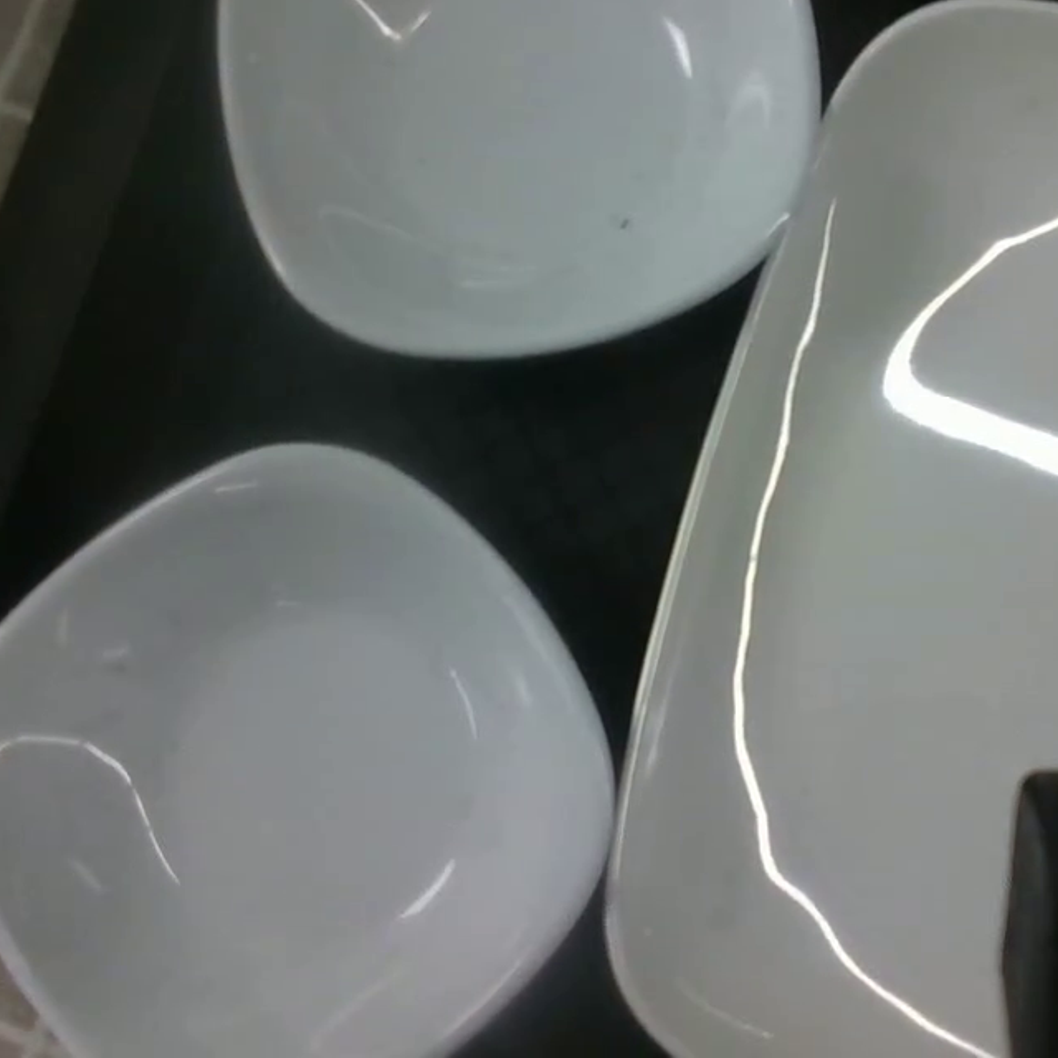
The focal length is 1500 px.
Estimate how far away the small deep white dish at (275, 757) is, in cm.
28.6
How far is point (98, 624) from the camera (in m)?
0.32
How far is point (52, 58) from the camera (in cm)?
35.8
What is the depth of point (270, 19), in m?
0.33
